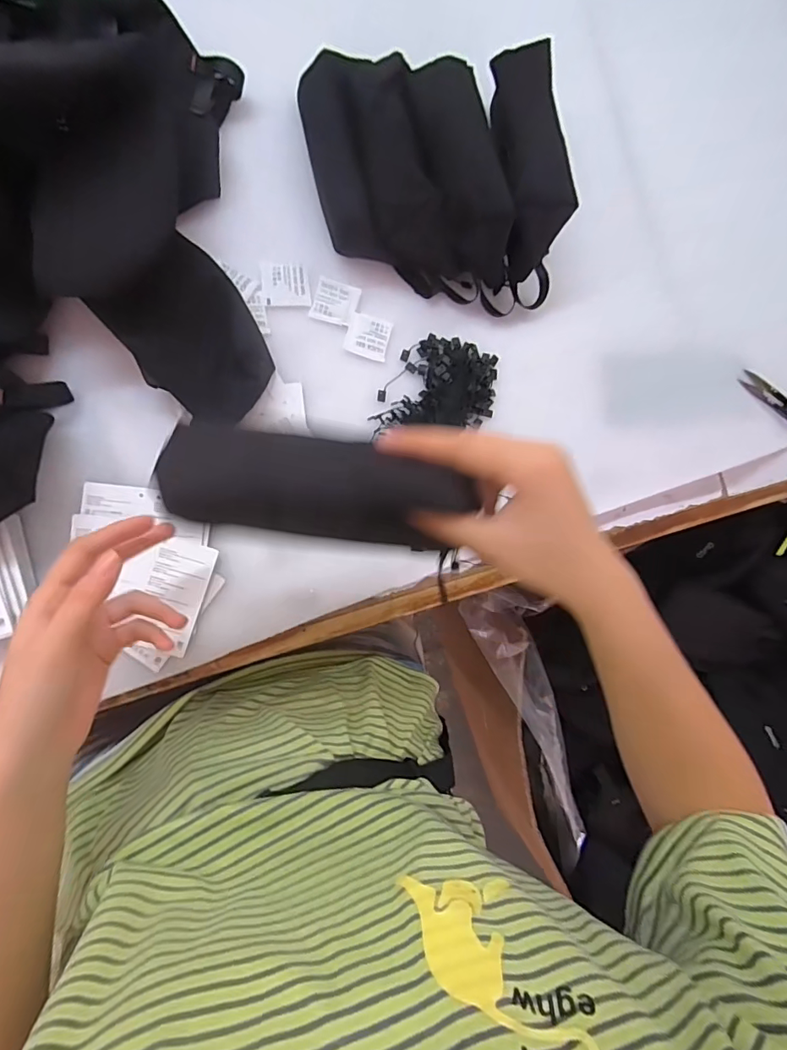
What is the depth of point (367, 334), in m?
0.447
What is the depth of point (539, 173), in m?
0.406
